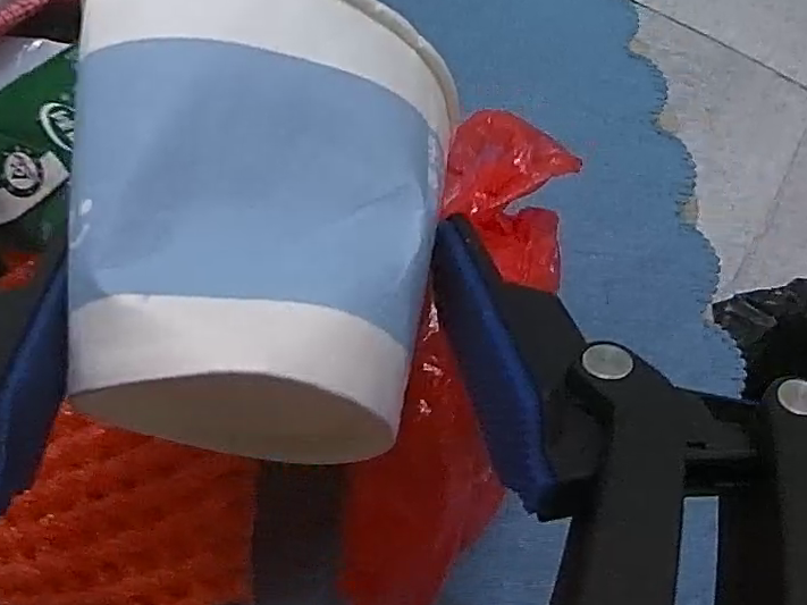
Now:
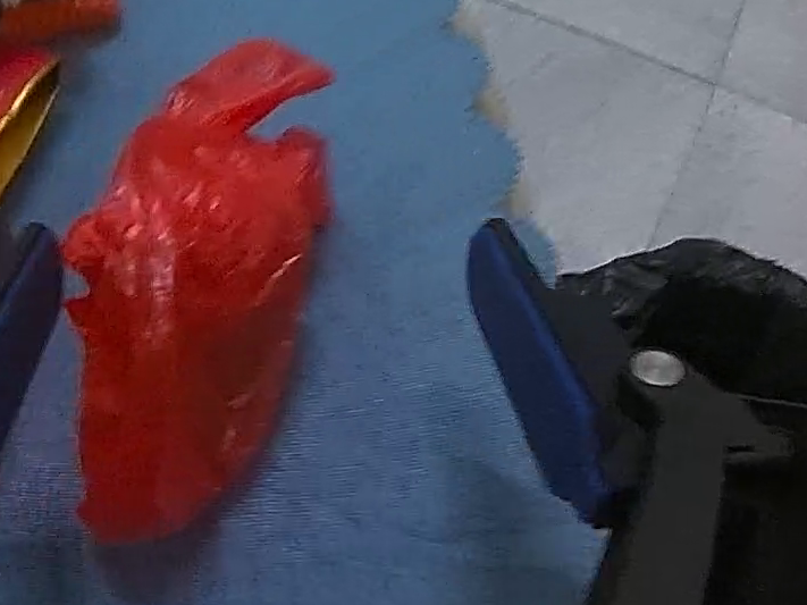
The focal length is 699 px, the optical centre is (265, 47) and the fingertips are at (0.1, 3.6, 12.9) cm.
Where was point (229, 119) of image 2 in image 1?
[483, 204]
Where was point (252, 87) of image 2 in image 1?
[503, 172]
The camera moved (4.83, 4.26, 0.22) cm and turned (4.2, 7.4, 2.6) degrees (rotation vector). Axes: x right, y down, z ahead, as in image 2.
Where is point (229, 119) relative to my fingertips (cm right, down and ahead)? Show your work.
Same point in image 1: (483, 204)
Lens distortion: too large to triangulate
Estimated depth ≈ 15.2 cm
Right of the camera = (x - centre x) * depth / focal length = (229 - 265) * 15.2 / 699 = -0.8 cm
Down from the camera = (y - centre y) * depth / focal length = (119 - 47) * 15.2 / 699 = 1.6 cm
From the fingertips = (right, down, depth) - fingertips = (-0.8, 1.6, 15.2) - (0.1, 3.6, 12.9) = (-0.9, -2.0, 2.3) cm
Is that point where the fingertips would close? no
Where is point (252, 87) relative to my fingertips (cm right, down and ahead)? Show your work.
Same point in image 1: (503, 172)
Lens distortion: too large to triangulate
Estimated depth ≈ 16.0 cm
Right of the camera = (x - centre x) * depth / focal length = (252 - 265) * 16.0 / 699 = -0.3 cm
Down from the camera = (y - centre y) * depth / focal length = (87 - 47) * 16.0 / 699 = 0.9 cm
From the fingertips = (right, down, depth) - fingertips = (-0.3, 0.9, 16.0) - (0.1, 3.6, 12.9) = (-0.4, -2.7, 3.1) cm
Is that point where the fingertips would close? no
